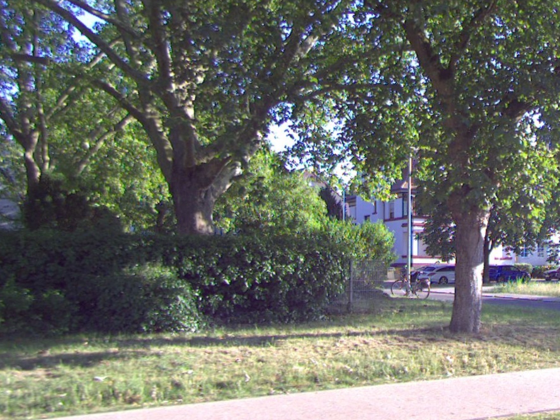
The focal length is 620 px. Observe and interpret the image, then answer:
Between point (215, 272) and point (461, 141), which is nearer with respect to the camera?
point (461, 141)

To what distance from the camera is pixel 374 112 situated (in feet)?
35.4

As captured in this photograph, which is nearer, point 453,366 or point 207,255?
point 453,366

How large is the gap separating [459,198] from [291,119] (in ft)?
10.9

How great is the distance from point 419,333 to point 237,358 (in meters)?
2.94

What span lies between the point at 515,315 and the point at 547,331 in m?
2.33

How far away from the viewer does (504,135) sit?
7.64 metres

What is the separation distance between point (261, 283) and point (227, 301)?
882mm

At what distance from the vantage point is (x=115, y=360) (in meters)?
7.14

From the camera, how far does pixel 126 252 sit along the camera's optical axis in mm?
10504

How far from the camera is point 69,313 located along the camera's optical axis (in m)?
9.62

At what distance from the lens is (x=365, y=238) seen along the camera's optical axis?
18771 mm

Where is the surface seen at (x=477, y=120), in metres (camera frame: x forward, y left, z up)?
(9.65, -3.15, 1.40)

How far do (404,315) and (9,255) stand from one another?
6385mm

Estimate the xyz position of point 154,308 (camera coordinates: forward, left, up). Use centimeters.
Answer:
(957, 178, -140)

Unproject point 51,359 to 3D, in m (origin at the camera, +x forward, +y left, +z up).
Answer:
(7.39, 2.46, -1.60)

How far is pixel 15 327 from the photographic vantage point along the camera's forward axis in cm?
912

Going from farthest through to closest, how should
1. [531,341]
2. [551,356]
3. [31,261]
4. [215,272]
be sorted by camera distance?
[215,272] > [31,261] > [531,341] > [551,356]

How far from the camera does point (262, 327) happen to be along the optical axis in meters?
9.58

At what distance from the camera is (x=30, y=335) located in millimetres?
8987

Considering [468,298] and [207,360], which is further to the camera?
[468,298]

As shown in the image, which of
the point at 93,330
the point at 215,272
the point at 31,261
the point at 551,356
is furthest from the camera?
the point at 215,272

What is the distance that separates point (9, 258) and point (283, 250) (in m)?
4.21
